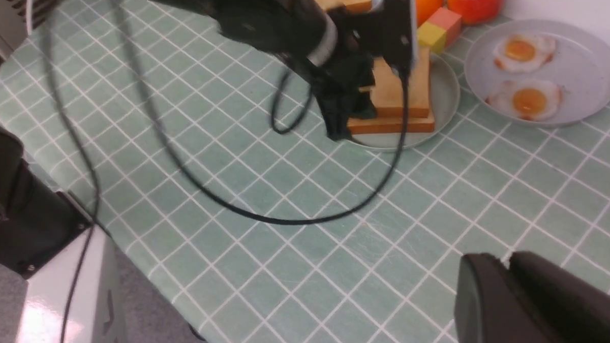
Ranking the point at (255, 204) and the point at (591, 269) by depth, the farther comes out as the point at (255, 204).
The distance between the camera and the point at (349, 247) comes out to 538 mm.
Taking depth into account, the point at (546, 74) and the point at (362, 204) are 314 mm apart.
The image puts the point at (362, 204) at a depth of 567 mm.
